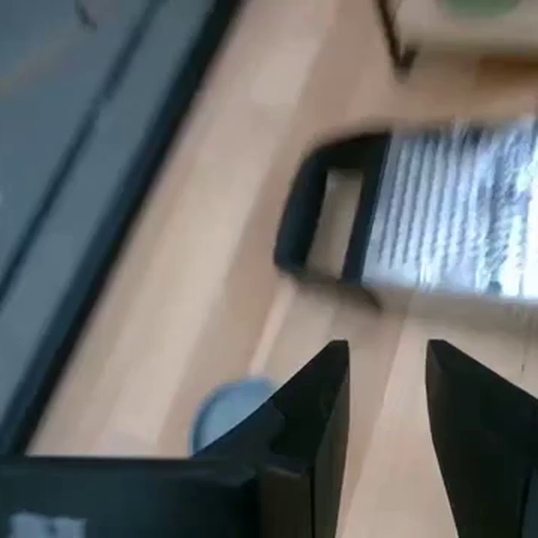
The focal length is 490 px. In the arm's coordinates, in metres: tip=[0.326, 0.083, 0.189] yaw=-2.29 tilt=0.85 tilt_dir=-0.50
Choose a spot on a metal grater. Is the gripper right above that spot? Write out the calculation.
Metal grater: pixel (537, 209)
Going straight down, the gripper lands at: (440, 457)
Error right in the picture ≈ 0.064 m
Error up in the picture ≈ 0.111 m
Picture right, in the arm's axes = (cos(yaw), sin(yaw)) = (cos(-2.29), sin(-2.29)) = (-0.659, -0.752)
Picture up, in the arm's axes = (-sin(yaw), cos(yaw)) = (0.752, -0.659)
Move = error right * picture right + error up * picture up = 0.064 * (-0.659, -0.752) + 0.111 * (0.752, -0.659) = (0.041, -0.121) m
New position = tip + move = (0.326, 0.083) + (0.041, -0.121) = (0.367, -0.038) m
Distance to move = sqrt(0.041^2 + (-0.121)^2) = 0.128 m
Lined up (within 0.02 m)? 0.128 >= 0.02, so no
